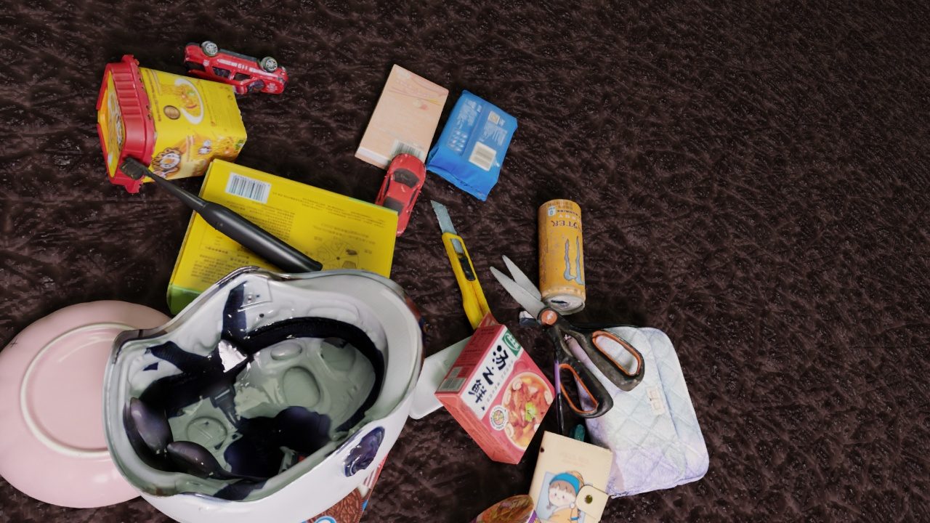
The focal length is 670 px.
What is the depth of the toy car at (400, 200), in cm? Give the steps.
Edges: (424, 164), (396, 235)
Physical size across the view ≈ 9.3 cm
Size in pixels = √((424 - 396)² + (235 - 164)²) = 76 px
Depth = focal length · physical size / size in pixels = 670 · 9.3 / 76 = 82.0 cm
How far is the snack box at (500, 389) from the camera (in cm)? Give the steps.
Edges: (487, 315), (517, 463)
Physical size across the view ≈ 16.7 cm
Size in pixels = √((517 - 487)² + (463 - 315)²) = 151 px
Depth = focal length · physical size / size in pixels = 670 · 16.7 / 151 = 74.1 cm
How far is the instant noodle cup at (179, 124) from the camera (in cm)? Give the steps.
Edges: (96, 125), (244, 125)
Physical size across the view ≈ 15.7 cm
Size in pixels = 244 - 96 = 148 px
Depth = focal length · physical size / size in pixels = 670 · 15.7 / 148 = 71.1 cm
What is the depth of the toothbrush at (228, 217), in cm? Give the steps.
Edges: (123, 160), (310, 272)
Physical size across the view ≈ 21.2 cm
Size in pixels = √((310 - 123)² + (272 - 160)²) = 218 px
Depth = focal length · physical size / size in pixels = 670 · 21.2 / 218 = 65.2 cm
